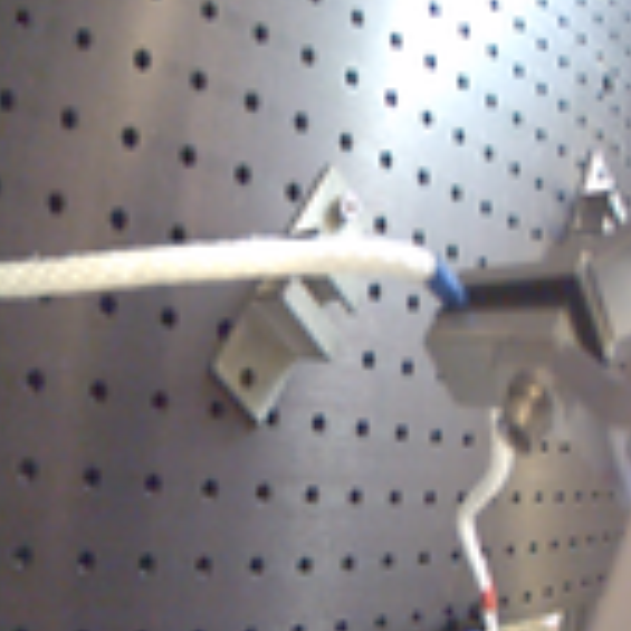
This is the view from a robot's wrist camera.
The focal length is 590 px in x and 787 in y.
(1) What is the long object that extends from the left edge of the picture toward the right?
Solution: A thick white cord.
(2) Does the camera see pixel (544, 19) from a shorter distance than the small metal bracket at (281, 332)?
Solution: no
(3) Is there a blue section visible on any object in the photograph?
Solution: Yes, a blue section is visible at the end of the thick cord.
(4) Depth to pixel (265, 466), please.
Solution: around 0.245 m
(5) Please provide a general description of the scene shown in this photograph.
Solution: The photograph shows a grey metallic surface covered with rows of small dark holes, with a bent metal bracket near the centre. A thick white cord extends from the left edge toward a metal fitting on the right, and a thinner white cable hangs below that fitting. The image is somewhat blurry, and bright light reflects off the upper part of the surface.
